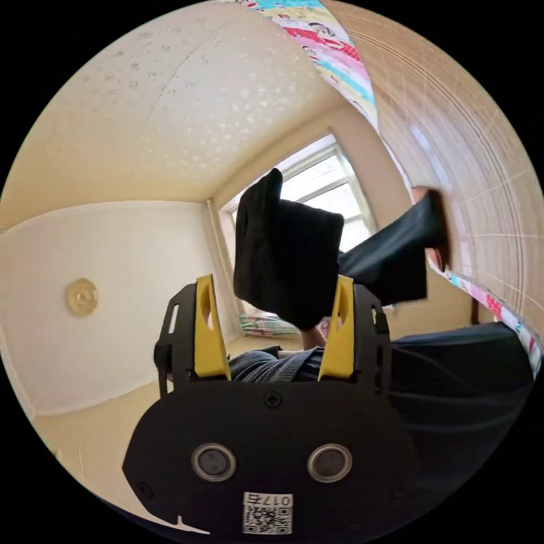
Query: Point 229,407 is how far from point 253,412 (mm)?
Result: 8 millimeters
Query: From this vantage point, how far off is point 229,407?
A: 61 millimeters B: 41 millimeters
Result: B
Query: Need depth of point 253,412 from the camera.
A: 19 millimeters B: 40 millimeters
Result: B
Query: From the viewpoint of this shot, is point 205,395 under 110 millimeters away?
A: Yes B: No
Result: A
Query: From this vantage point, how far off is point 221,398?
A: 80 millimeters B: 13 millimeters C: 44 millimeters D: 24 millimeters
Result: C
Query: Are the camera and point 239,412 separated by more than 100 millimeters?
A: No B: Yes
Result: A
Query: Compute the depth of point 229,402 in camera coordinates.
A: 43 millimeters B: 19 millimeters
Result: A
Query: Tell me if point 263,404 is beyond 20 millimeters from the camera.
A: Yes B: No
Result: A
